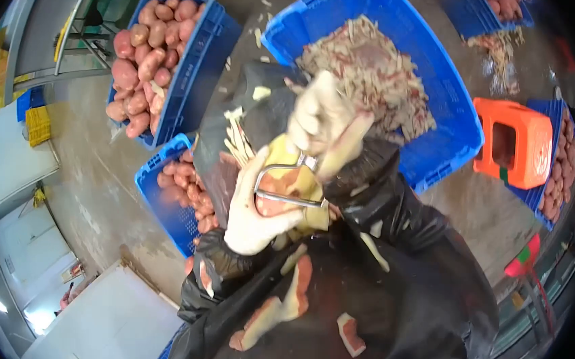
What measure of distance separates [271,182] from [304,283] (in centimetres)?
13.4

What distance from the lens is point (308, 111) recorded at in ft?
0.66

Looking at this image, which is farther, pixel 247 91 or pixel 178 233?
pixel 178 233

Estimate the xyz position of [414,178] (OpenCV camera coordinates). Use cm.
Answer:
(34.7, -0.3, 49.0)

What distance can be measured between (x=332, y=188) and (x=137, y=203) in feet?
4.56

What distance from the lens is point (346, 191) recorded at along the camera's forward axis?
0.24m

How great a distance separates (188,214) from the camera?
34.46 inches

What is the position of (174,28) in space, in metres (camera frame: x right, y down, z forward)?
(-0.349, -0.479, 0.451)

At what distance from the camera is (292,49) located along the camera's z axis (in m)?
0.59

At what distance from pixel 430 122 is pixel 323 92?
704 millimetres

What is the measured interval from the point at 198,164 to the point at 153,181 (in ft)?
1.53

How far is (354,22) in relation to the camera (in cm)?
57.5

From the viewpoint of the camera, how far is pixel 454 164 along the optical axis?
1.396ft

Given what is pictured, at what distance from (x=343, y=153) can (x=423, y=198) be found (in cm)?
78.7

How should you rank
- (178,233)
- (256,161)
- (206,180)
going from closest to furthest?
(256,161)
(206,180)
(178,233)

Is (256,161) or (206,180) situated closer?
(256,161)

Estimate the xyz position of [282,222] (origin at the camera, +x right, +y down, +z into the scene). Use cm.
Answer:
(-0.7, 5.4, 25.8)

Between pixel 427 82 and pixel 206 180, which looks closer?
pixel 206 180

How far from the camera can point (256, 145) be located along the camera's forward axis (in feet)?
1.15

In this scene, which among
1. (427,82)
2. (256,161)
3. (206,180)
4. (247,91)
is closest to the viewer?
(256,161)

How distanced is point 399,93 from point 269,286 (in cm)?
69.8

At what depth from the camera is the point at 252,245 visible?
0.872 feet

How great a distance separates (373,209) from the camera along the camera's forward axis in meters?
0.25
